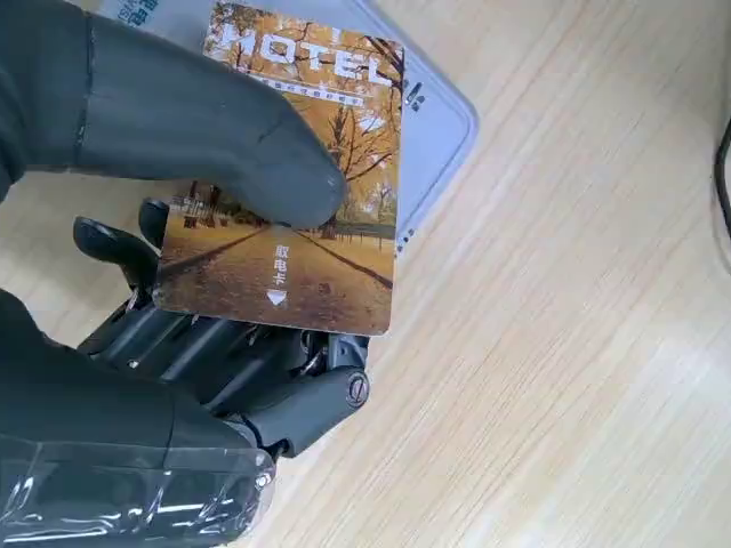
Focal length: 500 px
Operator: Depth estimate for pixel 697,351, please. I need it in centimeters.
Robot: 31.6cm.
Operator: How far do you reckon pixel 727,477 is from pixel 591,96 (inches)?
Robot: 11.5in.
